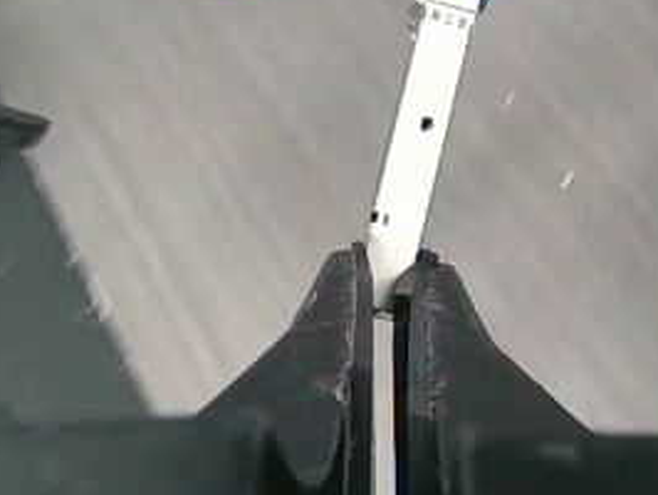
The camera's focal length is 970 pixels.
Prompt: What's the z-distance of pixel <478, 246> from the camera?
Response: Close to 31.4 centimeters.

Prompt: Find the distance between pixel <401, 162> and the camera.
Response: Roughly 14.5 centimeters from the viewpoint.

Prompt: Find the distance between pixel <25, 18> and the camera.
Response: I'd estimate 43.5 centimeters.

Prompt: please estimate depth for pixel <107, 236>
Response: I'd say 39.3 centimeters.

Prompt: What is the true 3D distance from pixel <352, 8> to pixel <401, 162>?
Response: Roughly 21.9 centimeters.

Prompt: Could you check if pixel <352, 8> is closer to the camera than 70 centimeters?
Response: Yes.

